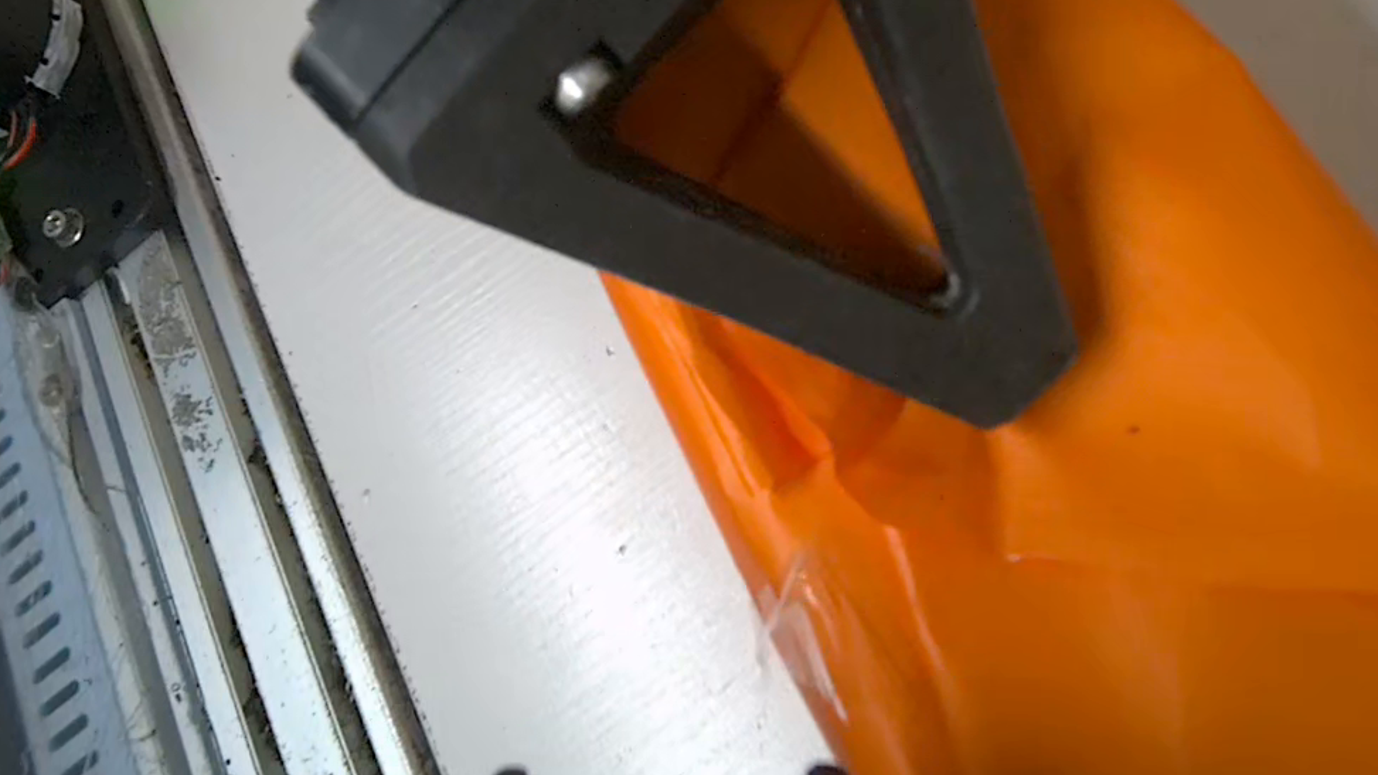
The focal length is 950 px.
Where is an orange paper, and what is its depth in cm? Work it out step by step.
Location: (1204, 635)
Endpoints: (793, 663), (1353, 210)
Size in the image = sqrt((1353 - 793)^2 + (663 - 210)^2) = 720 px
Physical size: about 8.3 cm
Distance from the camera = focal length * physical size / size in the image = 950 * 8.3 / 720 = 11.0 cm
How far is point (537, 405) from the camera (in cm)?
28.4
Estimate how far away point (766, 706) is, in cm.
24.6
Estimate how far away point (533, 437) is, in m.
0.28
